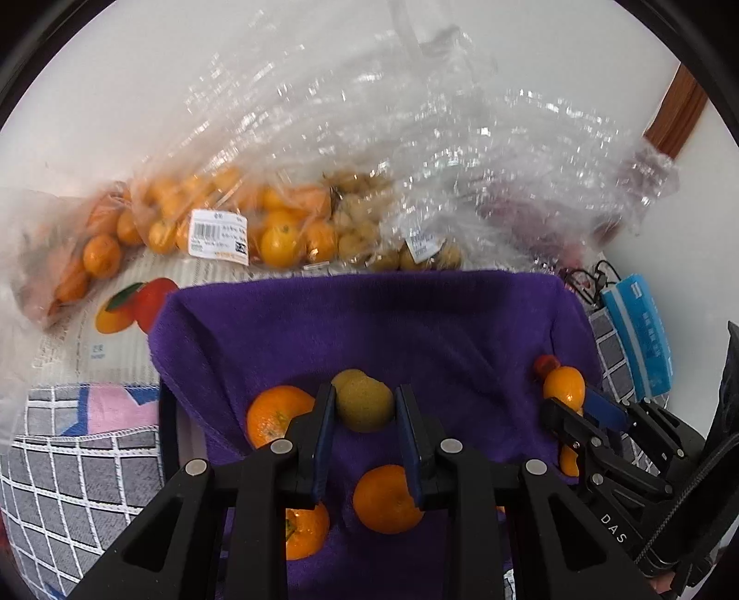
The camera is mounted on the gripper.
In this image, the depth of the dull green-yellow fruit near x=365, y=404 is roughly 11.0 cm.
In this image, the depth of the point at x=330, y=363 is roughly 17.8 cm.
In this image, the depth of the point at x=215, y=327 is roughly 15.6 cm.
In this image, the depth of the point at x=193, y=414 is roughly 12.4 cm.
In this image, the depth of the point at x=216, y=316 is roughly 15.5 cm.
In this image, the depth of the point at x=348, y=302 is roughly 18.1 cm.
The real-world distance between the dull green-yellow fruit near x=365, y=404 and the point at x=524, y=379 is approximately 15.8 cm.
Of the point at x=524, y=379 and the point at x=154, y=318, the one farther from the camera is the point at x=524, y=379.
